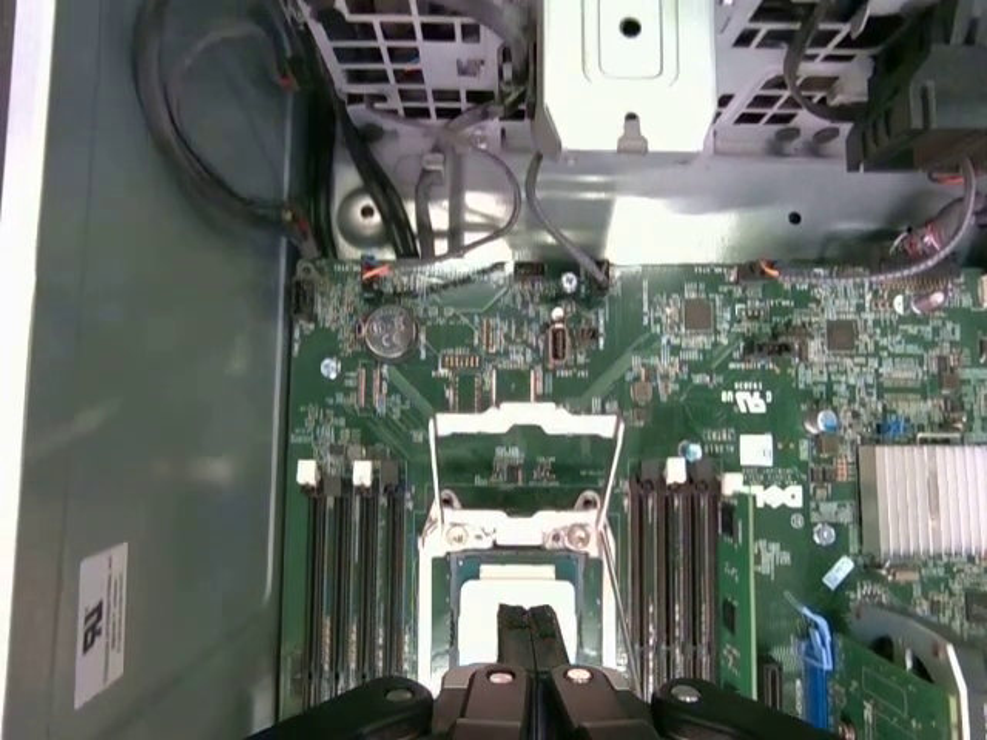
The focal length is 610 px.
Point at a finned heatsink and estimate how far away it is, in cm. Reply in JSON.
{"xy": [922, 501], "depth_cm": 23.0}
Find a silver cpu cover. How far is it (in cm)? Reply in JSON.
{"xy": [514, 535], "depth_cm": 23.1}
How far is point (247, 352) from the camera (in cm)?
20.9
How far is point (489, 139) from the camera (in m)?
0.262
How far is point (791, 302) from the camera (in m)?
0.246
